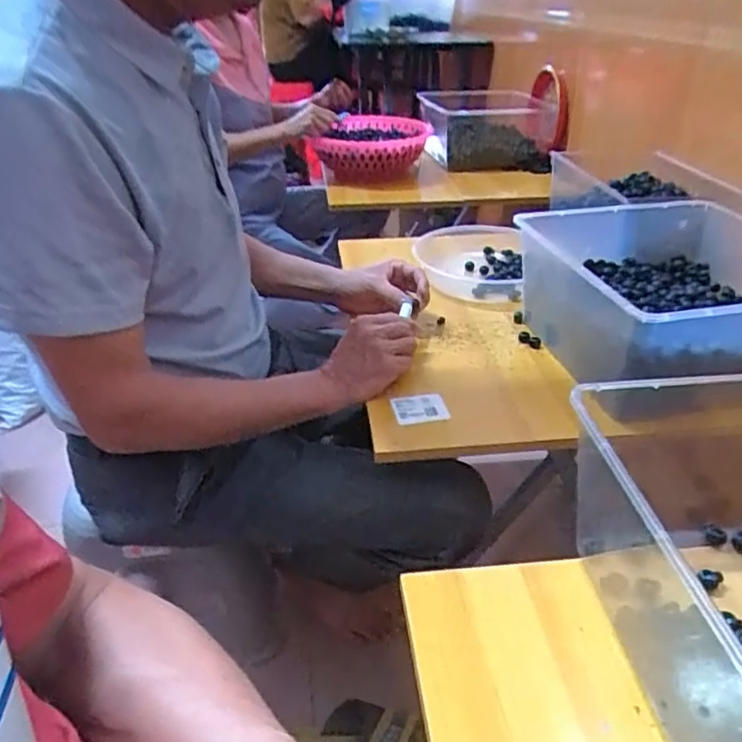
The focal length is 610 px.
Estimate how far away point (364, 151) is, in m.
1.345
